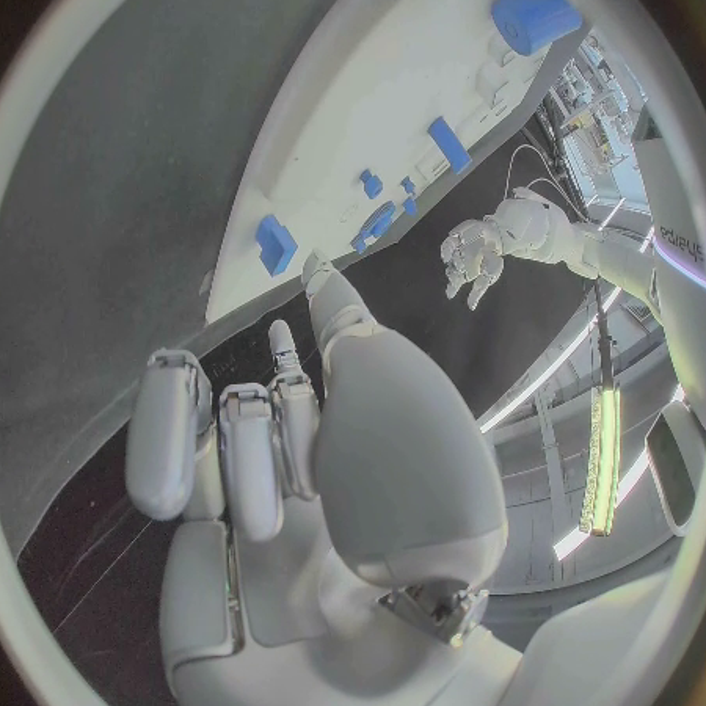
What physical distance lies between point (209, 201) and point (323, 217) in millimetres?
117

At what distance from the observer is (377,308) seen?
1135mm

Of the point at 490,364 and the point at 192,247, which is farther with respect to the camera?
the point at 490,364

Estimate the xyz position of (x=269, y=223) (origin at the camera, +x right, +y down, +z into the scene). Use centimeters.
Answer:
(-4.9, -6.3, 11.2)

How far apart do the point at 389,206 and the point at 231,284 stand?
22.5cm

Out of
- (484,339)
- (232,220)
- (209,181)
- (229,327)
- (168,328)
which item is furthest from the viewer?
(484,339)

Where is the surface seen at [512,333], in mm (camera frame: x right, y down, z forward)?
(964, -102, 1077)

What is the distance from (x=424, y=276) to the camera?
41.31 inches

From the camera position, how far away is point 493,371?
1.166 meters

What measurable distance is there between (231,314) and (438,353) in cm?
116.1

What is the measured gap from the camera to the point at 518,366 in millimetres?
1136

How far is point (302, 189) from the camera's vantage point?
3.74 inches

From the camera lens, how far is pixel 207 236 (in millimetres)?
91

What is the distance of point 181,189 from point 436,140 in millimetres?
164

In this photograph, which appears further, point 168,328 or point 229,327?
point 229,327

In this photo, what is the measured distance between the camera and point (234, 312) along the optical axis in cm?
20.1

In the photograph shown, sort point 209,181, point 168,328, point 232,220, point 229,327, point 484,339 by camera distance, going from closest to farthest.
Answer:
point 209,181, point 232,220, point 168,328, point 229,327, point 484,339

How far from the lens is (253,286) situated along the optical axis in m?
0.179

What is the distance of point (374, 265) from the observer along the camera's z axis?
1.066 m

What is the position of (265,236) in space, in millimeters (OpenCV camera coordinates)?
(-52, -57, 114)

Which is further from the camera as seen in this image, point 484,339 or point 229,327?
point 484,339

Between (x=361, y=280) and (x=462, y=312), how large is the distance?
573 millimetres
